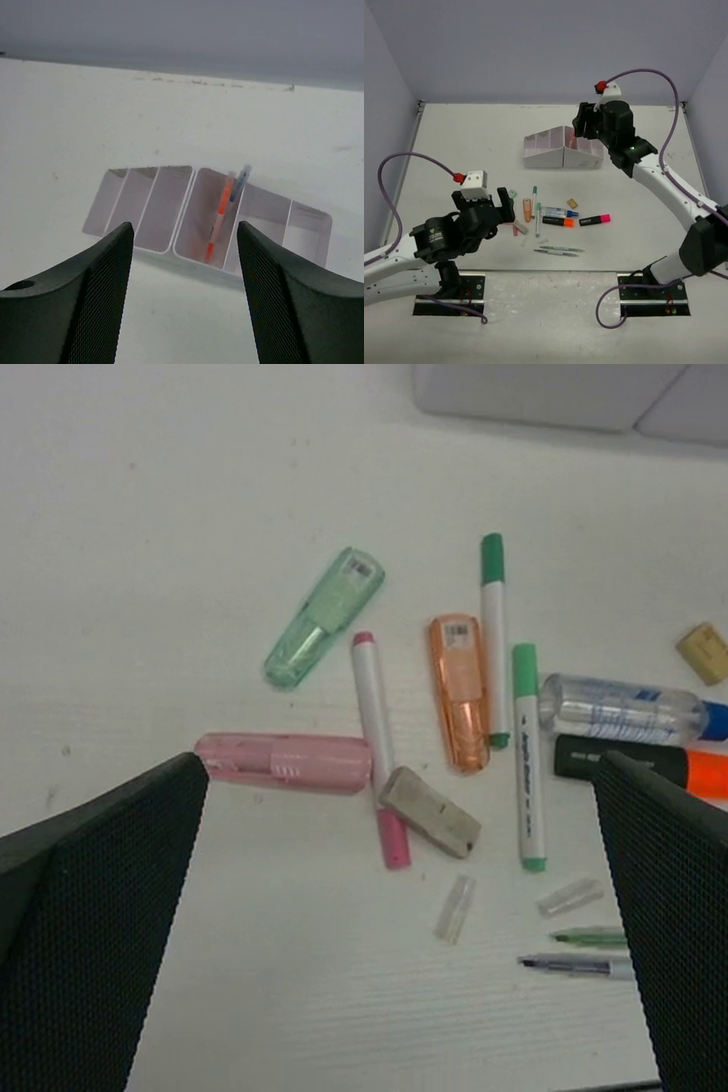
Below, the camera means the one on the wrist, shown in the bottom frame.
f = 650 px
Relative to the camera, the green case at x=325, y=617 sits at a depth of 337 mm.
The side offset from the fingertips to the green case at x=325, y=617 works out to 43 mm to the left.
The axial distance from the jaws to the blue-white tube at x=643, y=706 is 145 mm.
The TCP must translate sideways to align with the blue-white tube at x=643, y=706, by 124 mm to the right.
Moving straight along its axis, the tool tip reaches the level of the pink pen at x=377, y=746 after 122 mm.
